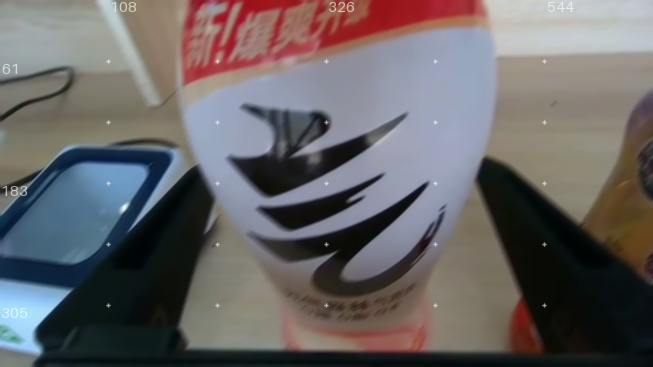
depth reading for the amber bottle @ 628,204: 8.9 cm.
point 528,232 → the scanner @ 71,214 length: 22.0 cm.
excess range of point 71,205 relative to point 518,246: 9.5 cm.
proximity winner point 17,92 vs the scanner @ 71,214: The scanner @ 71,214.
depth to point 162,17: 37.3 cm.
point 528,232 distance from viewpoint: 9.0 cm.
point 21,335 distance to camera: 16.7 cm.
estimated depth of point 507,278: 19.5 cm.
